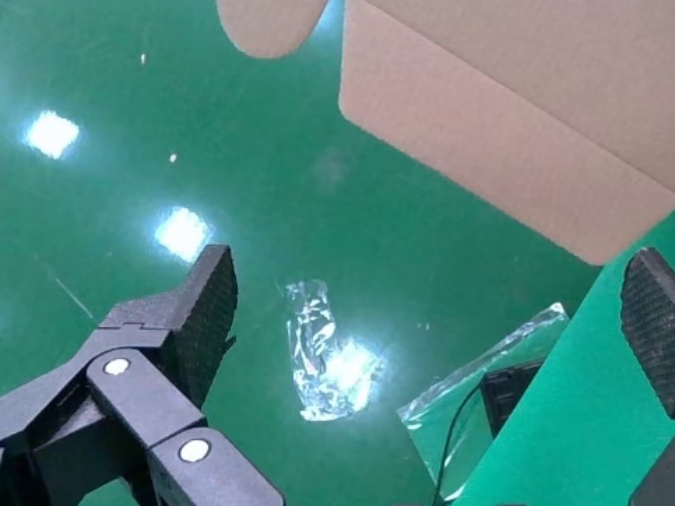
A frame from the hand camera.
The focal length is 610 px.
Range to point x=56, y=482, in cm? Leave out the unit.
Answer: 10.4
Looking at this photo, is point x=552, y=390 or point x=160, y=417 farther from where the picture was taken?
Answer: point x=552, y=390
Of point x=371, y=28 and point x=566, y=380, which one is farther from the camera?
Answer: point x=566, y=380
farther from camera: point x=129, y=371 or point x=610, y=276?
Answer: point x=610, y=276
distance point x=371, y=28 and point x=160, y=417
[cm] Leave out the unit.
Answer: 18.4
